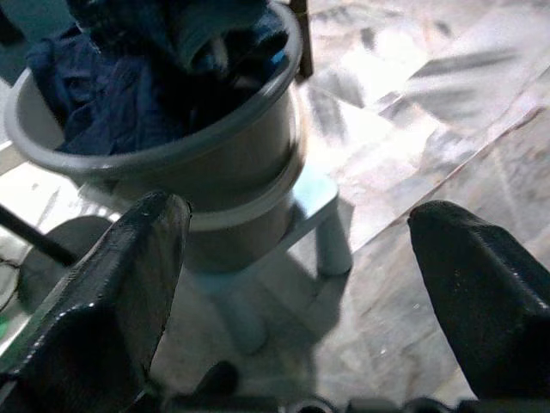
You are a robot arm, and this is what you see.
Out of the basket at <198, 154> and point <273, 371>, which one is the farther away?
Point <273, 371>.
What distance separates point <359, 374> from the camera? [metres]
0.694 metres.
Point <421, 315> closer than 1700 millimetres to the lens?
Yes.
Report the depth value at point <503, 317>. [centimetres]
6.5 centimetres.
